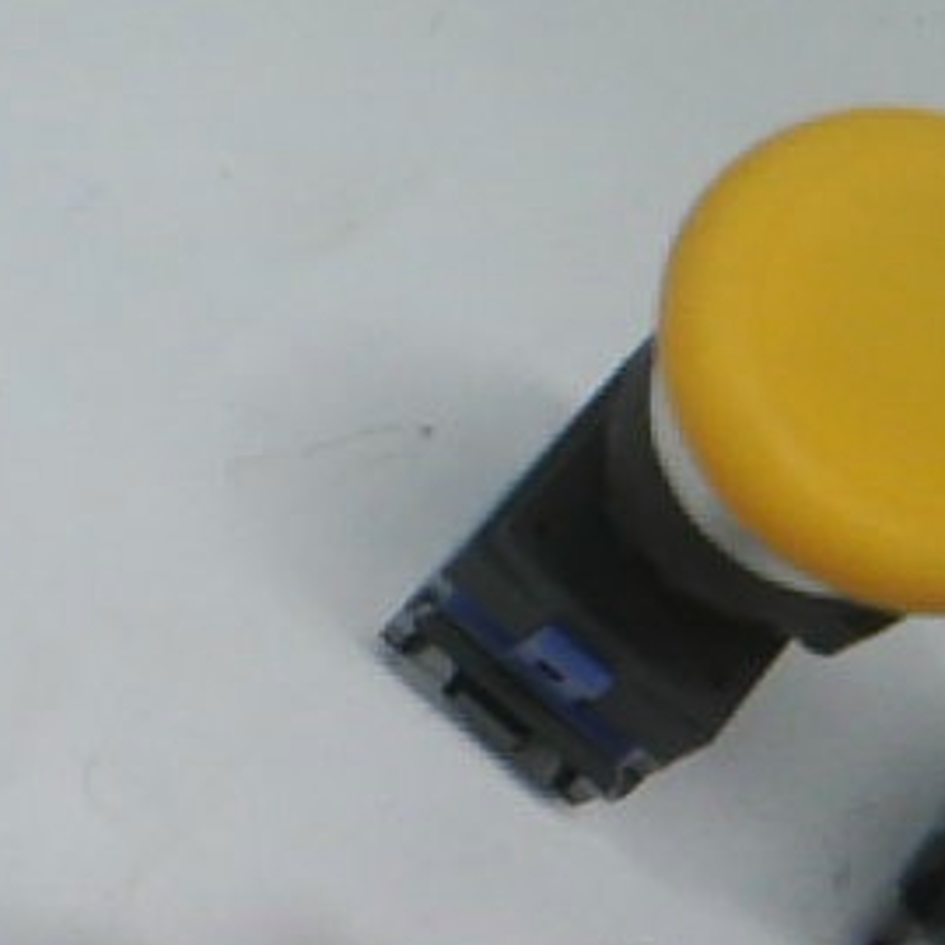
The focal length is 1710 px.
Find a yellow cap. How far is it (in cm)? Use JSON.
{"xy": [915, 365], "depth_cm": 11.9}
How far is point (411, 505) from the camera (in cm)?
19.1
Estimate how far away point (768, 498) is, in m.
0.117
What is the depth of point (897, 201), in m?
0.122
